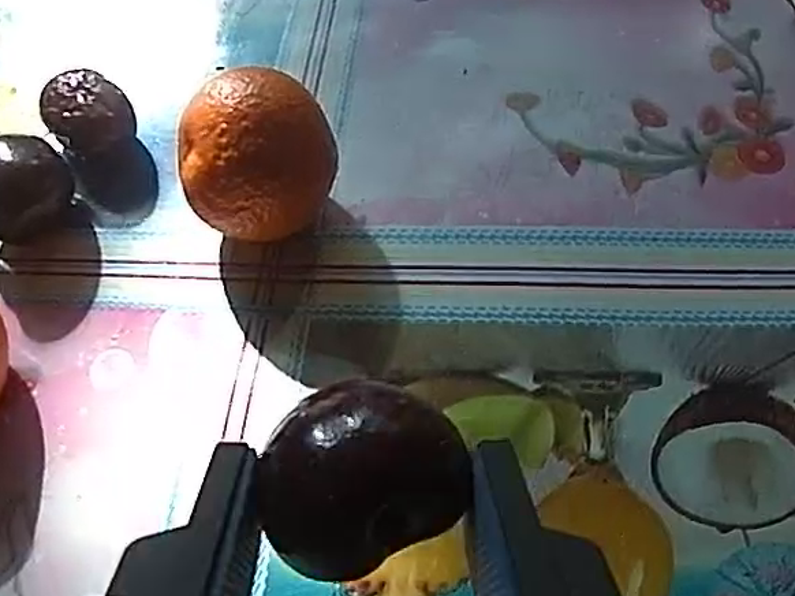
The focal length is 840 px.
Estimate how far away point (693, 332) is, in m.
0.16
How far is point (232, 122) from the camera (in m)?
0.16
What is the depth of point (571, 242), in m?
0.18
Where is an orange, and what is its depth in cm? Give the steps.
Location: (256, 149)
Edges: (257, 67), (257, 242)
Size in pixels = 242 - 67 = 175 px
True size ≈ 3.6 cm
Distance = focal length × true size / size in pixels = 840 × 3.6 / 175 = 17.3 cm
